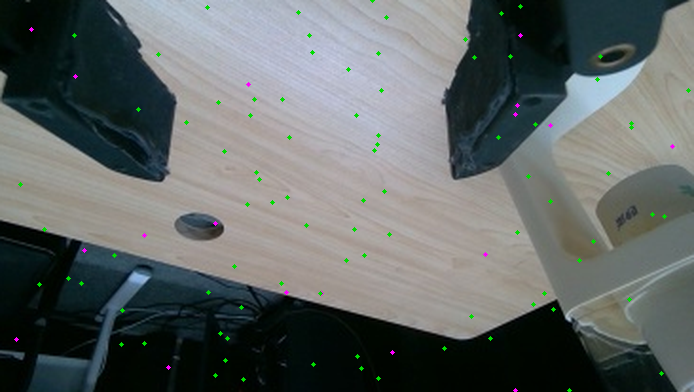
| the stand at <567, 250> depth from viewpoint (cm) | 22.7 |
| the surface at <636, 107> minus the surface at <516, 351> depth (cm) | -106.3 |
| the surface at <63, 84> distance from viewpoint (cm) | 6.5 |
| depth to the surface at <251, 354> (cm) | 205.3 |
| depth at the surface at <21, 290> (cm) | 89.9 |
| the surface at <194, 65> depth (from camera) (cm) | 29.1 |
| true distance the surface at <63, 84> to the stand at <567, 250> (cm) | 23.8 |
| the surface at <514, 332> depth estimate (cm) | 145.1 |
